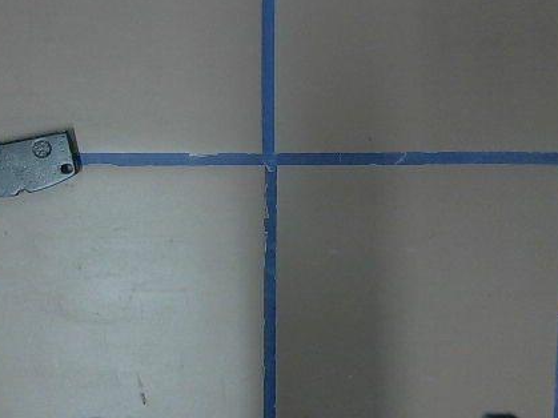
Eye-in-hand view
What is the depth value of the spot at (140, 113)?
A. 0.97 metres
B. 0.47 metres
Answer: B. 0.47 metres
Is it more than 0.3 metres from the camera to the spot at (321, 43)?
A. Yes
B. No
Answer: A. Yes
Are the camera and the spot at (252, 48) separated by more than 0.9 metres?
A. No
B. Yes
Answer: A. No
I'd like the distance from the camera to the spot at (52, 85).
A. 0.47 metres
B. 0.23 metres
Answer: A. 0.47 metres
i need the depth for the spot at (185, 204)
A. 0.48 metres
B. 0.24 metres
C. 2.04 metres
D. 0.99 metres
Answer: A. 0.48 metres
